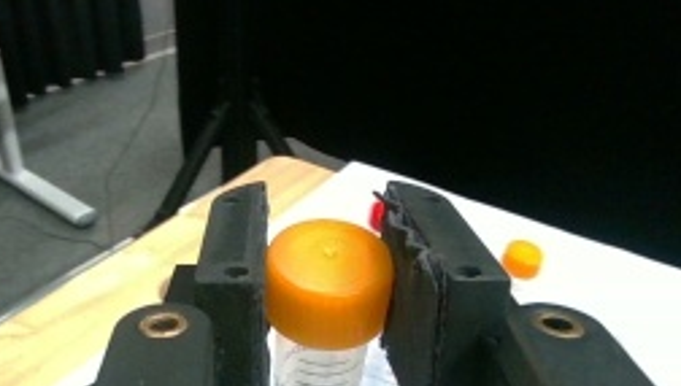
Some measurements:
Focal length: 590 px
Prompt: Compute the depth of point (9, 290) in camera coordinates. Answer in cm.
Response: 127.9 centimeters

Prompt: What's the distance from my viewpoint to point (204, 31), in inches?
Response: 56.1 inches

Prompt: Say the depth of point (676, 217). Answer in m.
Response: 0.933 meters

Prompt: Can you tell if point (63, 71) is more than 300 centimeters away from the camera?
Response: no

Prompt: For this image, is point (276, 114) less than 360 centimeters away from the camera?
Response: yes

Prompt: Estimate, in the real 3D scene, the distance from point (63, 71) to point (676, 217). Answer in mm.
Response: 2097 millimeters

